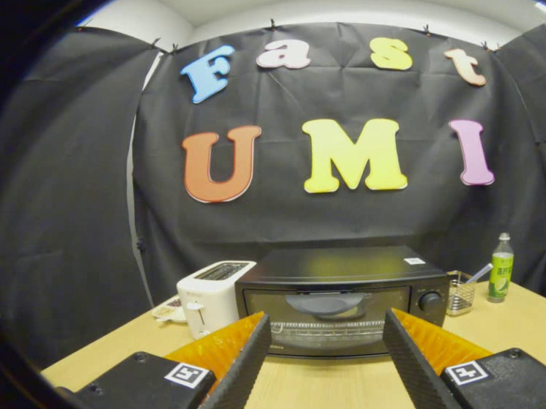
Which is nearer to us in this shot, the point at (389,250) or the door handle at (328,304)? Return JSON. -> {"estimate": "door handle at (328,304)"}
The point at (441,80) is less than 60 inches from camera, true? Return JSON. -> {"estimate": true}
Identify whichever of the point at (129,198) and the point at (195,376) lies farther from the camera. Return JSON. -> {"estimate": "point at (129,198)"}
Camera-to-point at (155,235) range? [inches] Return JSON. -> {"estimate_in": 35.3}
